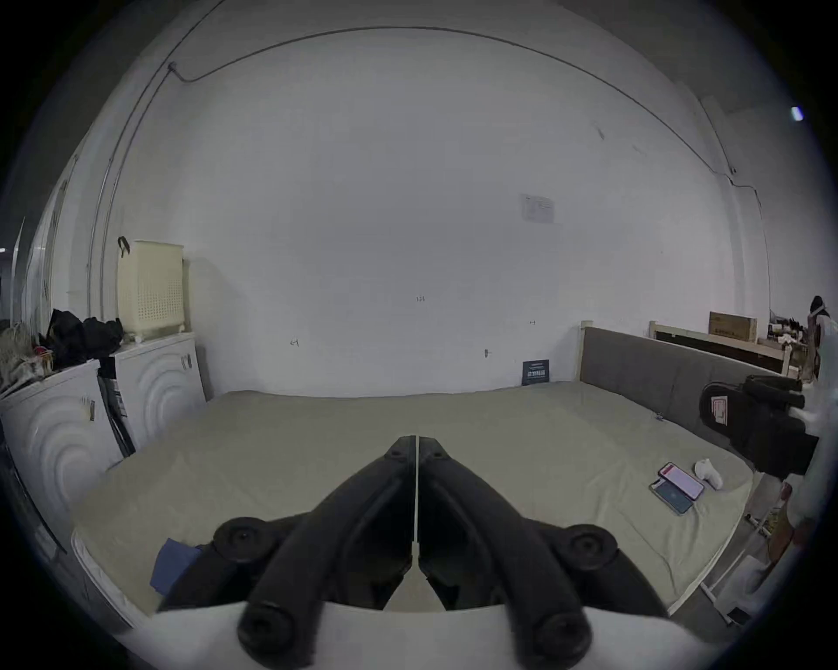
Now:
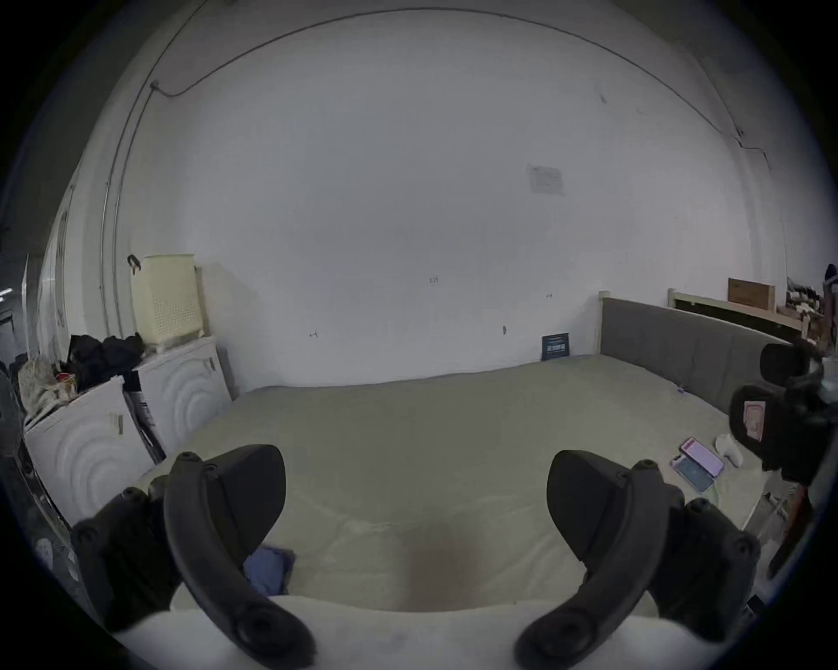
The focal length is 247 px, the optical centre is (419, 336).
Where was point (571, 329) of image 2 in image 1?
[552, 356]
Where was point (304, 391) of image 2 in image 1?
[280, 399]
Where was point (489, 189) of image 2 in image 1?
[482, 214]
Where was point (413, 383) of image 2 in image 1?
[391, 399]
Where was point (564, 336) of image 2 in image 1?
[545, 363]
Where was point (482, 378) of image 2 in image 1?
[461, 399]
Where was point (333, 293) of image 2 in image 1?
[318, 302]
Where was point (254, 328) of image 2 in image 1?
[235, 329]
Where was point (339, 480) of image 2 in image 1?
[312, 492]
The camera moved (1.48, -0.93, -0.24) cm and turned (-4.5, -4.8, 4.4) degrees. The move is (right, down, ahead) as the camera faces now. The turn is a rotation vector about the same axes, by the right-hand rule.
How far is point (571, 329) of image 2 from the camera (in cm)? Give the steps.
Same point in image 1: (552, 356)
Lens distortion: too large to triangulate
Estimated depth ≈ 122.7 cm
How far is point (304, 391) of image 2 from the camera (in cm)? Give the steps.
Same point in image 1: (280, 399)
Lens distortion: too large to triangulate
Estimated depth ≈ 112.2 cm
